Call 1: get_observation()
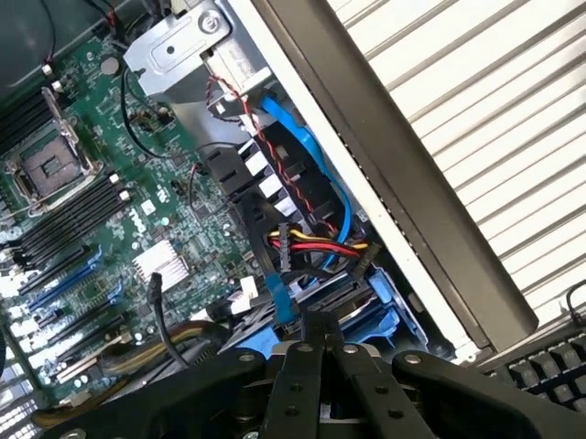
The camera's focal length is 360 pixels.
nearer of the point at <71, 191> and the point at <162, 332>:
The point at <162, 332>
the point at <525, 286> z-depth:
14.0 in
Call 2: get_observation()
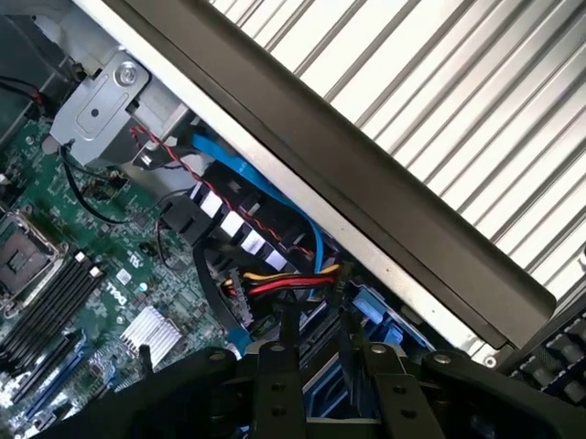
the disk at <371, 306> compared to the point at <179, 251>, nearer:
The disk at <371, 306>
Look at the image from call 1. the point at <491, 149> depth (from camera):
14.1 in
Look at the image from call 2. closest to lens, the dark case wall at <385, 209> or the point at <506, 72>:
The dark case wall at <385, 209>
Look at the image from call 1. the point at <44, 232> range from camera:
15.2 in
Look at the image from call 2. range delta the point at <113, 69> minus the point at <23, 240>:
-3.9 in
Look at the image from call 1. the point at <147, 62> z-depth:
11.2 in
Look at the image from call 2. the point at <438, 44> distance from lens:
13.3 in
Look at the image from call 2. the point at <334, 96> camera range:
13.9 in
